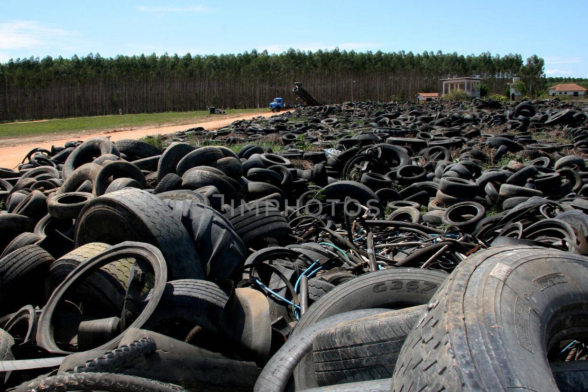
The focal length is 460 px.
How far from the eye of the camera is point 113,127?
26.3 meters

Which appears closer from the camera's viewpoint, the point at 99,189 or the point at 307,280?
the point at 307,280

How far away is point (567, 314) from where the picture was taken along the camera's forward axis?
205cm

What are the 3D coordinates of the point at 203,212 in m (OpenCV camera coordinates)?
(-0.94, 0.17, 4.72)

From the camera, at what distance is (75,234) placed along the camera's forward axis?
4854mm

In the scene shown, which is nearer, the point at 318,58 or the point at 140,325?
the point at 140,325

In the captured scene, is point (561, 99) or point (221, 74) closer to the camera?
point (561, 99)

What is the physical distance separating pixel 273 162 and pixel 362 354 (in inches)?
274

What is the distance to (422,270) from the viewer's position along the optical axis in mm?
3295

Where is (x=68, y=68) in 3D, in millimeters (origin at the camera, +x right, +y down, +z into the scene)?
(-21786, -12352, 43785)

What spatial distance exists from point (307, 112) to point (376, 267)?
25.4 meters

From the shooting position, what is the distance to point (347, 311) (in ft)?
10.1

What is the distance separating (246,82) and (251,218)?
45.1 m

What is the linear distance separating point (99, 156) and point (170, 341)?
6.58 m

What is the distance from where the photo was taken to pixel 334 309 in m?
3.14

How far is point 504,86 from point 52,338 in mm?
70401

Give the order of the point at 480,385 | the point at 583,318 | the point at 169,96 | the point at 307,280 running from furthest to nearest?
the point at 169,96
the point at 307,280
the point at 583,318
the point at 480,385

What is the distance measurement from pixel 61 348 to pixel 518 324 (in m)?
2.99

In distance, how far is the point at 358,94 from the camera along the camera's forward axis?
52853 mm

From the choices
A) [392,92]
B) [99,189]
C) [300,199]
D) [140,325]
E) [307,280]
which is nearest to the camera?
[140,325]

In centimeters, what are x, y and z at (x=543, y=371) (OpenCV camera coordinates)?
(87, 61, 165)

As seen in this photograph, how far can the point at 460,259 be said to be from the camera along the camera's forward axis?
4.62 metres

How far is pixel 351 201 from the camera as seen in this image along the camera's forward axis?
7299mm
